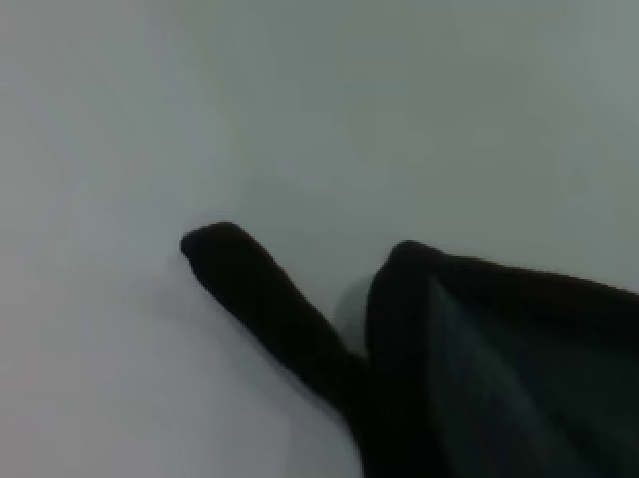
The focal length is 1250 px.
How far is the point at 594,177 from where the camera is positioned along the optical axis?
274 mm

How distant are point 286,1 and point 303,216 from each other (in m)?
0.06

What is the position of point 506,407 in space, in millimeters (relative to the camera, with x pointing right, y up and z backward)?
(35, -31, -235)

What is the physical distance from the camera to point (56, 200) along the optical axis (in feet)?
0.87

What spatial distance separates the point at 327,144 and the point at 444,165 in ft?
0.09

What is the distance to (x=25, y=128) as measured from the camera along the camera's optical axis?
27.3 centimetres

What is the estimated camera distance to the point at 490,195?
0.888 feet

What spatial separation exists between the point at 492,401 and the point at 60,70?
0.12 metres

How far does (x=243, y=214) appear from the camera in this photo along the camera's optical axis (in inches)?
10.47

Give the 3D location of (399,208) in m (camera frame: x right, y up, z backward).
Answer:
(0.017, 0.007, -0.268)

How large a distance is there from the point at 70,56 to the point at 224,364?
0.268 feet

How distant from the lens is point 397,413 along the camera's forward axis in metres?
0.24

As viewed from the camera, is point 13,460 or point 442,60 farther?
point 442,60

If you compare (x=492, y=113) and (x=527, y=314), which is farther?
(x=492, y=113)

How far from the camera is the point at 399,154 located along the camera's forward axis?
274mm

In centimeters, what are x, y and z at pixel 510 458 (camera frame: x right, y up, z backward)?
(3.5, -4.0, -23.1)

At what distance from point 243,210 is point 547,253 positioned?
6.5 cm

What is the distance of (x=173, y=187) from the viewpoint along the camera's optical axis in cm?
26.8

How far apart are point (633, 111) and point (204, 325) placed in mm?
110

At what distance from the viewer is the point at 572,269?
0.862 ft
